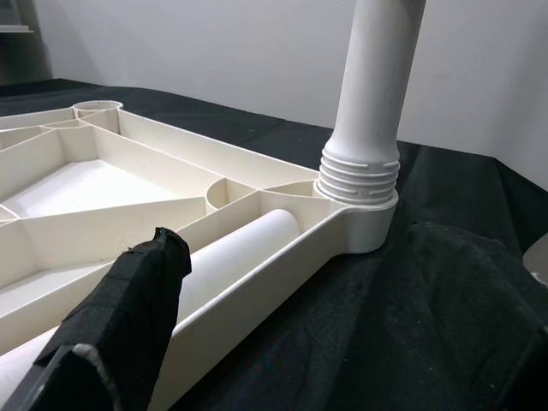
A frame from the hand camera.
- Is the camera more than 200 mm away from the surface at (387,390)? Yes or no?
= No
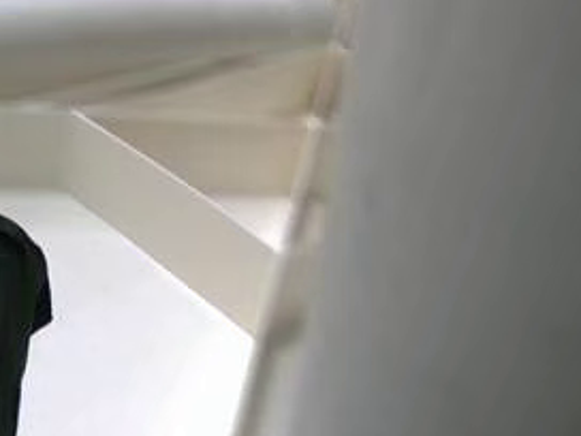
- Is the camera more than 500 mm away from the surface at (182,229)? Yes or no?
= No
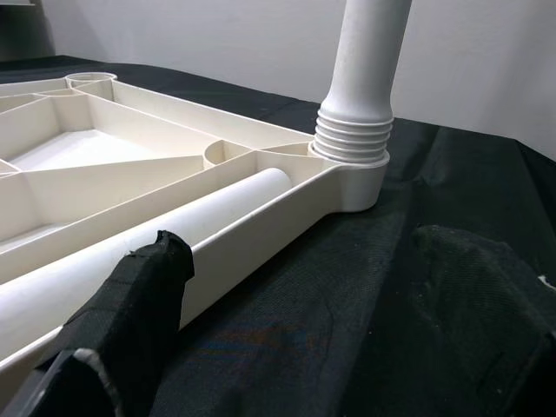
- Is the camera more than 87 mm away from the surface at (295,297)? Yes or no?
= Yes
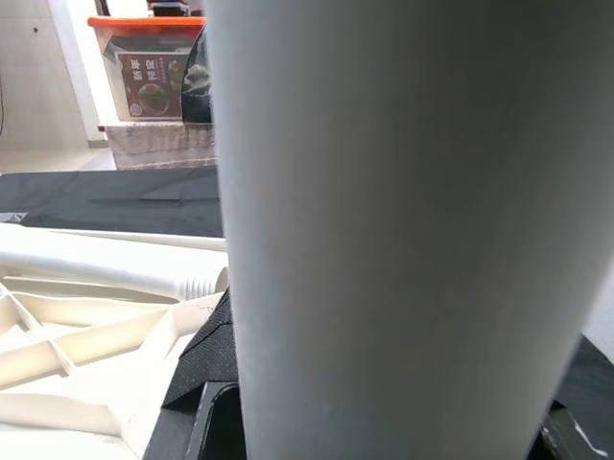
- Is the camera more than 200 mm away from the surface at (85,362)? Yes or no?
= Yes
